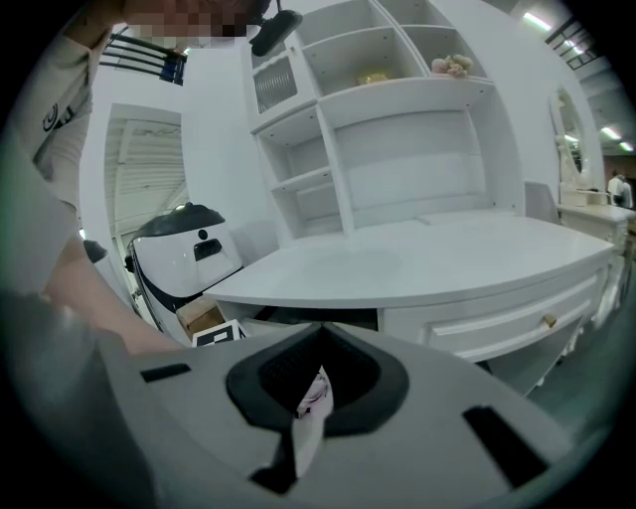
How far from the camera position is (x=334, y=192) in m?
0.694

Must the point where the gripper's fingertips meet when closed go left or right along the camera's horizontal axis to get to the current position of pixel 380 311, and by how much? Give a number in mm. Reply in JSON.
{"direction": "right", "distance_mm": 86}

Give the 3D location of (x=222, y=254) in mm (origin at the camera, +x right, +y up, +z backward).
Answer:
(-526, -16, -727)

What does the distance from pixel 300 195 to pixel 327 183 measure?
15.4 cm

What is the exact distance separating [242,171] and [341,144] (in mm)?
628

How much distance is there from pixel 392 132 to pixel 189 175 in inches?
63.38

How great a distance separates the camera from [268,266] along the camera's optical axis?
0.407 m

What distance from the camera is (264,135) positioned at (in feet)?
1.653

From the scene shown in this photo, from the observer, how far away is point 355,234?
0.566 meters

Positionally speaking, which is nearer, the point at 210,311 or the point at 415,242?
the point at 415,242

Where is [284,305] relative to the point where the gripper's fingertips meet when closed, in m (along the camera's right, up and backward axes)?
(-0.049, -0.035, -0.123)

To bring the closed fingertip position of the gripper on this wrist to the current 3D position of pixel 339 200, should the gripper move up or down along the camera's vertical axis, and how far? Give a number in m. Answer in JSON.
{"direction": "up", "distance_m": 0.224}

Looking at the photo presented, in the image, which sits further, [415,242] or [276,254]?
[276,254]

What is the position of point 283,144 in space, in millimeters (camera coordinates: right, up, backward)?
(-173, 510, -623)

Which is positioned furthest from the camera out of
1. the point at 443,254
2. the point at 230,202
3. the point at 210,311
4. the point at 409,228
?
the point at 230,202

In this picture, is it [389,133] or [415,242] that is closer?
[415,242]

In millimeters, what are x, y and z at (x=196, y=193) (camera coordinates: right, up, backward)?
(-1086, 507, -1055)

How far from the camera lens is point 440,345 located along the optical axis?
6.38 inches

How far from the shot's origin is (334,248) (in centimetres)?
44.1

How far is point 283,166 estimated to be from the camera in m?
0.646

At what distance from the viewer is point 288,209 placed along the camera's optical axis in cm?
65.8

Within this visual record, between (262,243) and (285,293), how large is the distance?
786mm

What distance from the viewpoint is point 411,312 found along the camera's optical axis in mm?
162

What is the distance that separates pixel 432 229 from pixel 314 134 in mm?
634

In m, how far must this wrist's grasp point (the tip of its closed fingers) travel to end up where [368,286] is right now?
0.123

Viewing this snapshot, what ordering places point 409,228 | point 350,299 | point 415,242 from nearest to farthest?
point 350,299 < point 415,242 < point 409,228

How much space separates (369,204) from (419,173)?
27.4 centimetres
